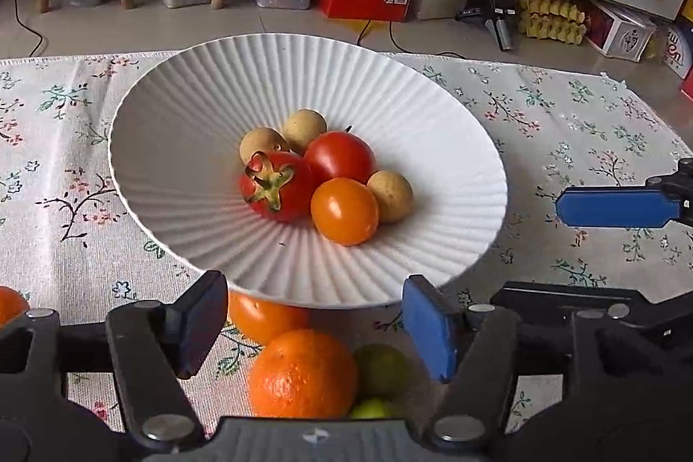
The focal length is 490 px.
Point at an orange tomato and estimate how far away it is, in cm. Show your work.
Pixel: (342, 206)
Endpoints: (310, 211), (378, 211)
Span in pixels = 378 - 310 = 68 px
Physical span: about 3.1 cm
Distance = focal length * physical span / span in pixels = 490 * 3.1 / 68 = 22.3 cm
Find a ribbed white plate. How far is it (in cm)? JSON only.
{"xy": [181, 125], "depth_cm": 26.7}
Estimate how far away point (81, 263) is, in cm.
21.7
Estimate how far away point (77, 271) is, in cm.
21.4
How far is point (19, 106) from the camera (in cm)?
29.0
